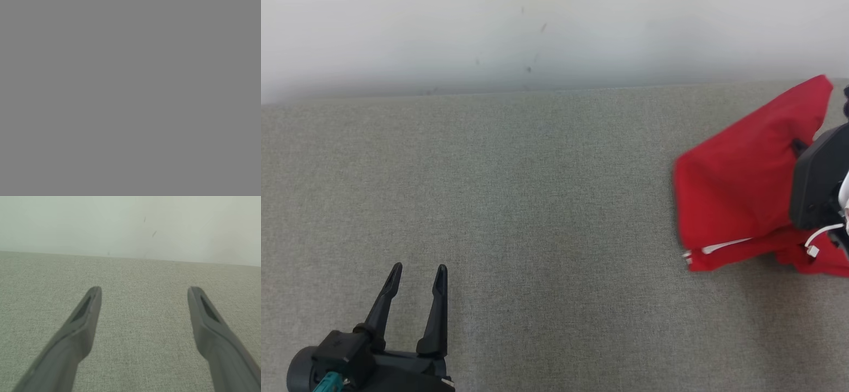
Q1. I'm checking: pixel x=35, y=350 further than 10 centimeters from the camera? True or false?
A1. true

Q2. Give the depth of pixel x=237, y=257 relative to the camera.
A2. about 64.7 centimeters

Q3. Checking: how far is pixel x=104, y=360 from my camera right now?
A3. about 21.4 centimeters

Q4. Give me the direct distance from pixel x=224, y=352 to pixel x=177, y=389.
A4. about 14.7 centimeters

Q5. i need the depth for pixel x=184, y=230
A5. about 57.3 centimeters

